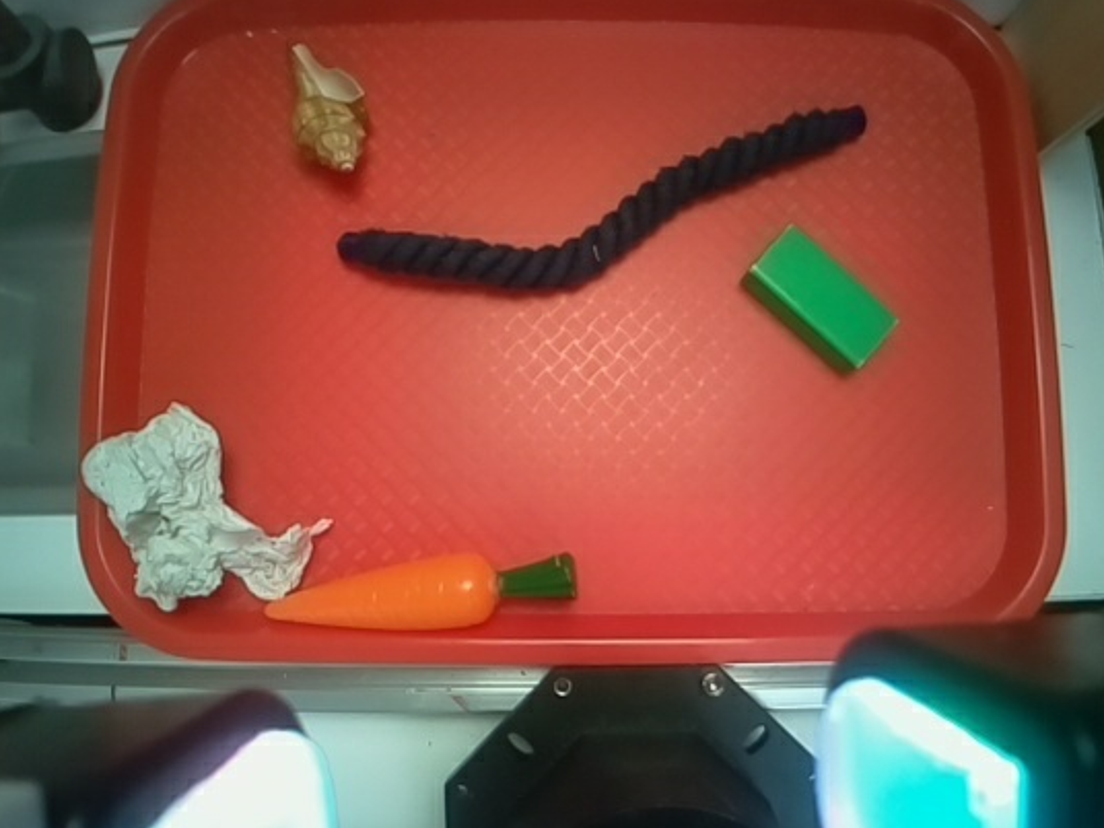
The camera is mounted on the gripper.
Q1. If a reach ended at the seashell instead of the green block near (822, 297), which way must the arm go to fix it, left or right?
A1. Right

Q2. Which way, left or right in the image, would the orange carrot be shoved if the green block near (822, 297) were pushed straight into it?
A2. Left

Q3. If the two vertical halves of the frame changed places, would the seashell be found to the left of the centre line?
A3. No

